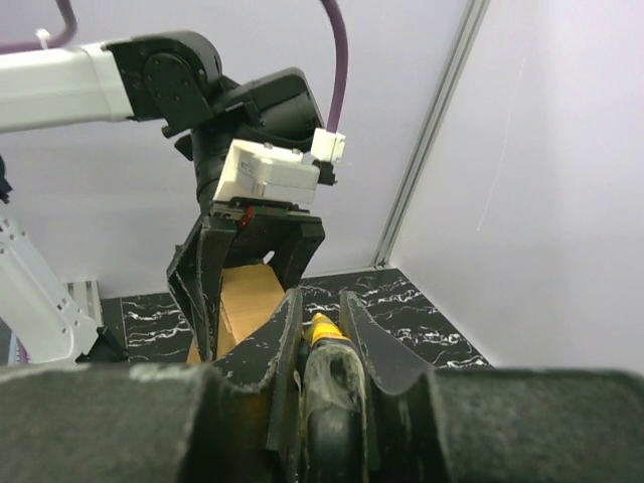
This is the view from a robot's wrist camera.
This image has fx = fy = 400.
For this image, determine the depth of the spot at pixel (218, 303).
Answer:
0.288 m.
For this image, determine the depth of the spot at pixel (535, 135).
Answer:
0.754 m.
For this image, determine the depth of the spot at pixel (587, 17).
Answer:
0.662 m.
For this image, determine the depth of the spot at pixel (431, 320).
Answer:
0.951 m.
